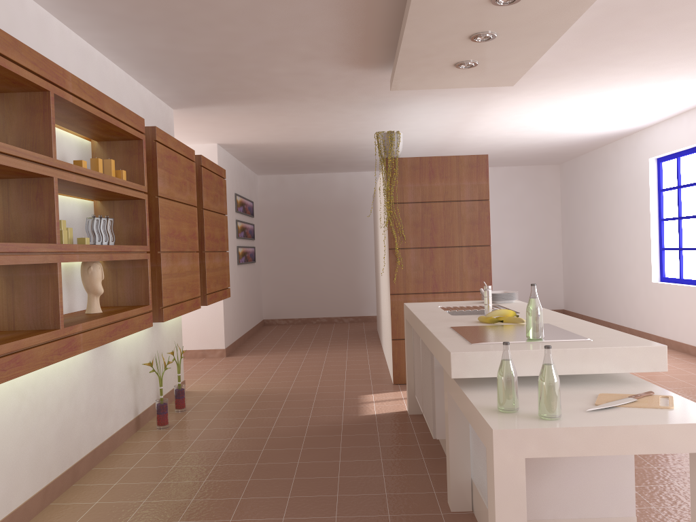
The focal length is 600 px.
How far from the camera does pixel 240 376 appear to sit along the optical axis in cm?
594

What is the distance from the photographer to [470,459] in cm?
274

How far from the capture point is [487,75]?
13.4ft

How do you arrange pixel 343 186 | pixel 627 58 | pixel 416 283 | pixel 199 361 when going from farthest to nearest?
pixel 343 186 > pixel 199 361 > pixel 416 283 > pixel 627 58

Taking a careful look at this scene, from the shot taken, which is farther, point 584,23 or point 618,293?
point 618,293

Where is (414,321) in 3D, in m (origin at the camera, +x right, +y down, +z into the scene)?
(0.41, 0.37, 3.68)

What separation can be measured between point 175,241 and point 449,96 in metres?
2.67

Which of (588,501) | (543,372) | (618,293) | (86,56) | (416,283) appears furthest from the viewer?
(618,293)

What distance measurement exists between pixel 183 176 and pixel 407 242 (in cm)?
203

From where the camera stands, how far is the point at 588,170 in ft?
28.7

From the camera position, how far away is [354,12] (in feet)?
10.8

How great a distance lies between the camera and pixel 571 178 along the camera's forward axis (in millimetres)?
9435

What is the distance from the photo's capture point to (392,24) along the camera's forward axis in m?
3.48

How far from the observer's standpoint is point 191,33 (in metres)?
3.52

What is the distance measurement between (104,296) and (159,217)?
572mm

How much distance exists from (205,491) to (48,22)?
2.56 meters

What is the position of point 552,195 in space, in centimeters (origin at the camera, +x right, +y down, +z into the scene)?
(338, -109, 998)

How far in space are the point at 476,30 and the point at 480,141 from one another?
434 centimetres

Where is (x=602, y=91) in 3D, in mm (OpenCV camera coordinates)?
(2199, -1465, 5208)

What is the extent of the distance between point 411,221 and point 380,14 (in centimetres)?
224

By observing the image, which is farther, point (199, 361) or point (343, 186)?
point (343, 186)

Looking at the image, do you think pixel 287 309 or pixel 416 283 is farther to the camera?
pixel 287 309

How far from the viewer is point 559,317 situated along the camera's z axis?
10.7ft
